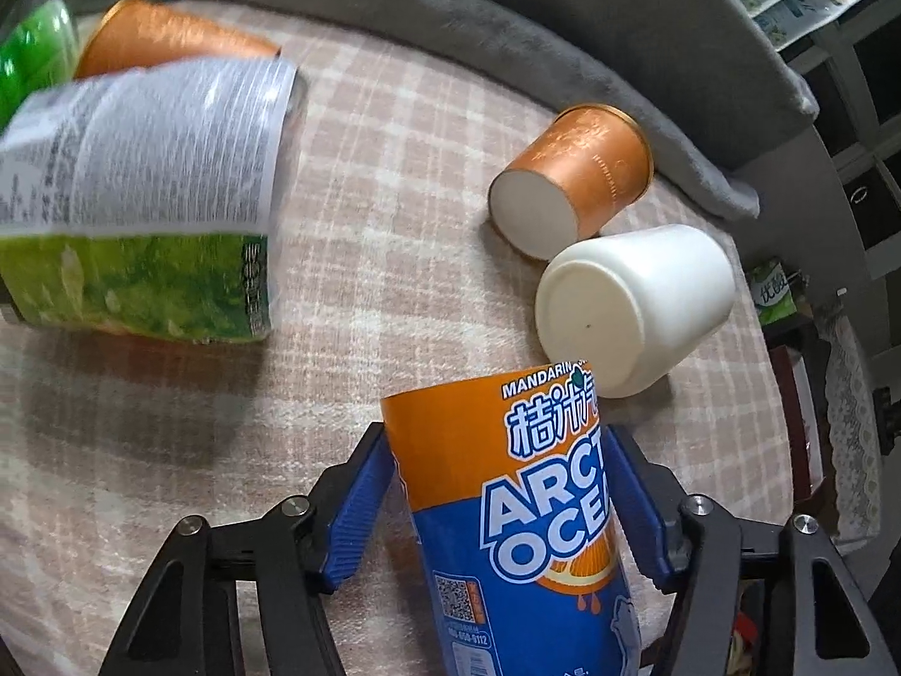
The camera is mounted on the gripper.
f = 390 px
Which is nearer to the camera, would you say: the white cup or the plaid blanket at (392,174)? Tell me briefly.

the white cup

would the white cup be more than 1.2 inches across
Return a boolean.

True

